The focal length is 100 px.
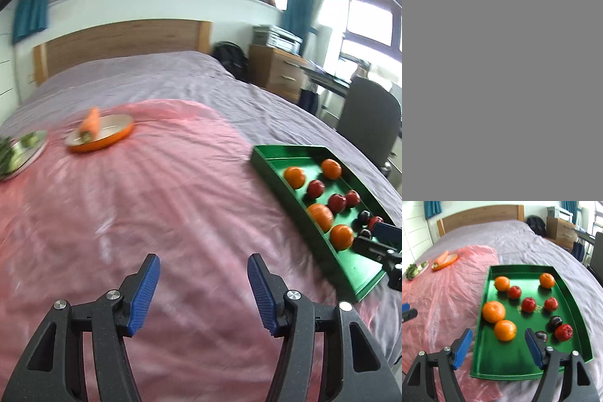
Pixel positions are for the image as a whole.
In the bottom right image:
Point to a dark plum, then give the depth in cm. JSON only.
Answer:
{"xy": [541, 335], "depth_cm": 14.6}

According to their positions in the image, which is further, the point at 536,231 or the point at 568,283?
the point at 536,231

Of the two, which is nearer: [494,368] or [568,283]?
[494,368]

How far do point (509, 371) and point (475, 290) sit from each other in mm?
211

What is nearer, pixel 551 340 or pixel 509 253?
pixel 551 340

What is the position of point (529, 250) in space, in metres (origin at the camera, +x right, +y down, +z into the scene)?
(0.148, -0.274, 0.443)

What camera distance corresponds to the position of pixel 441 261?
407 millimetres

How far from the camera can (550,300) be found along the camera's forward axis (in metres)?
0.187

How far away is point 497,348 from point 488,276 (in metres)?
0.191

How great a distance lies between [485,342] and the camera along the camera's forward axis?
0.164 meters

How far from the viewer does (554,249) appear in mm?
467

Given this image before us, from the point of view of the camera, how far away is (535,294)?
23.7 centimetres

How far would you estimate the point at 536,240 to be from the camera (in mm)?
595

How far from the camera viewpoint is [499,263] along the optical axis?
35.1cm

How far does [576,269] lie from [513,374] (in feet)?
1.478

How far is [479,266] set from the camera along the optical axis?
0.340 m

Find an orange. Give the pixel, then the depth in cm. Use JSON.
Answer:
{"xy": [504, 330], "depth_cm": 15.1}

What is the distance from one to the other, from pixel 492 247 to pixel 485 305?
1.537 feet

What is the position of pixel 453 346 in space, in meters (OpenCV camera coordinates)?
(-0.046, 0.042, 0.073)

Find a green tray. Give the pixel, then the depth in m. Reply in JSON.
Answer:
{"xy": [509, 355], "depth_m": 0.146}
